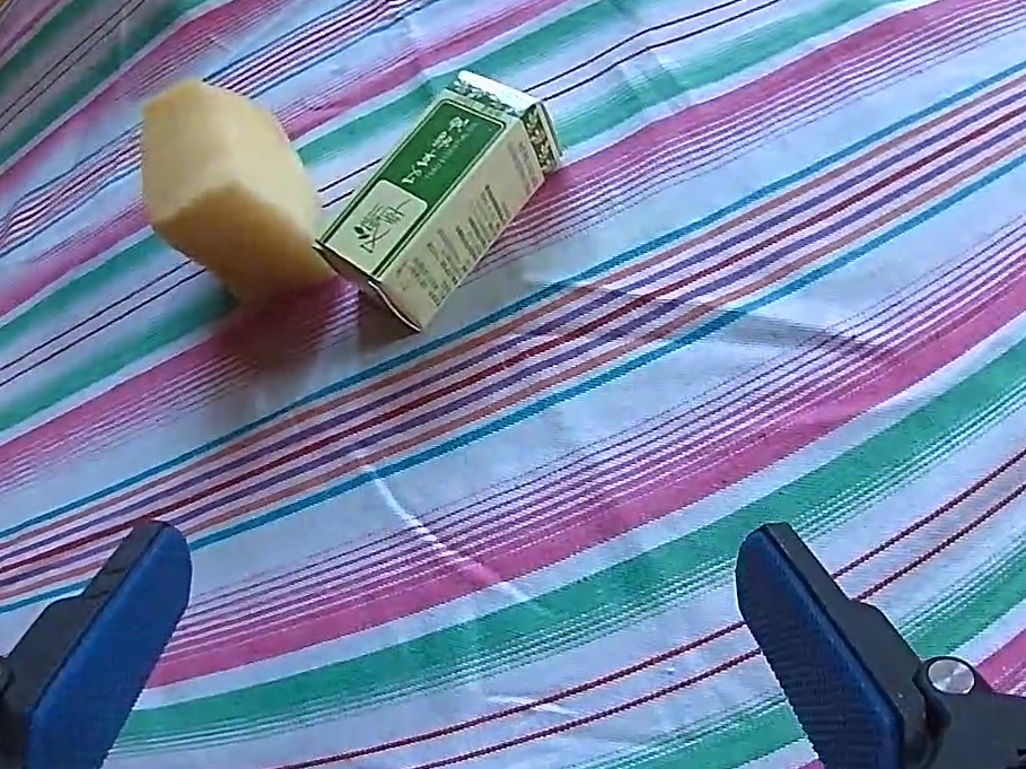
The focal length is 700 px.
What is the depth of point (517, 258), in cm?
20.3
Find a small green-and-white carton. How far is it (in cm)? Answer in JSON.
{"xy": [440, 195], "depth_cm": 18.4}
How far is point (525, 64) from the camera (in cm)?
23.7
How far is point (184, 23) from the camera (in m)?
0.302
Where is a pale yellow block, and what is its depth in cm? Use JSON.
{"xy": [229, 195], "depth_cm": 18.3}
